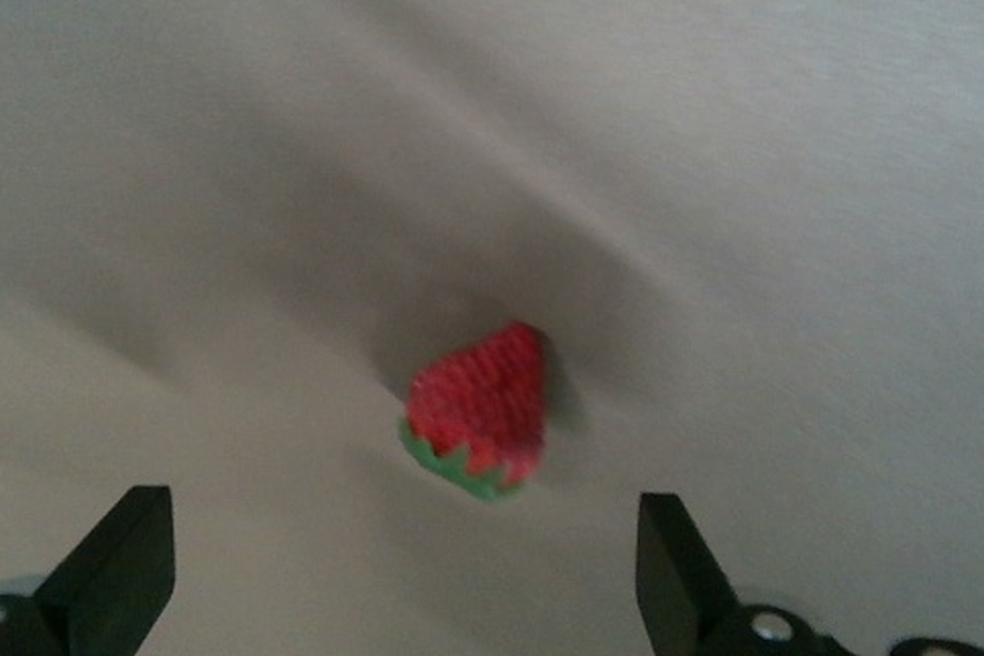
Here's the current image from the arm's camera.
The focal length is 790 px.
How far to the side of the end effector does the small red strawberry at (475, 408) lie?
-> right: 14 mm
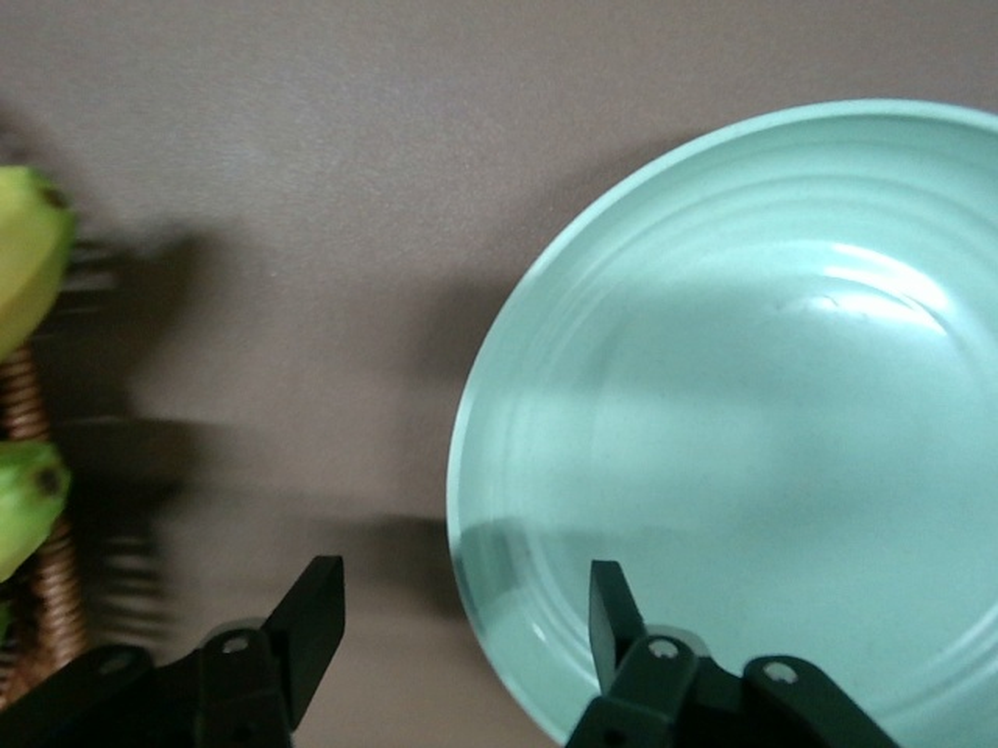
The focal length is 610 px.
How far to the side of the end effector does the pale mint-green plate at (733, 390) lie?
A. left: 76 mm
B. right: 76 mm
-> B
